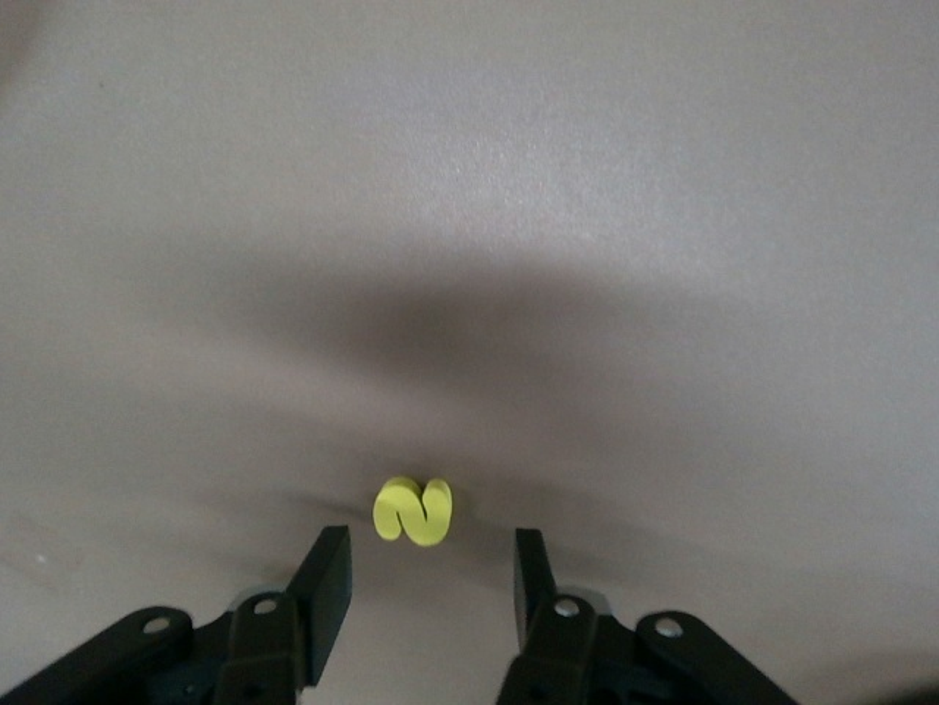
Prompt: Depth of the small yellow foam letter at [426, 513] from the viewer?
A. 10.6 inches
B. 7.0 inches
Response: B.

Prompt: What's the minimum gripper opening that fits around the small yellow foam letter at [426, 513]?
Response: 1.0 inches

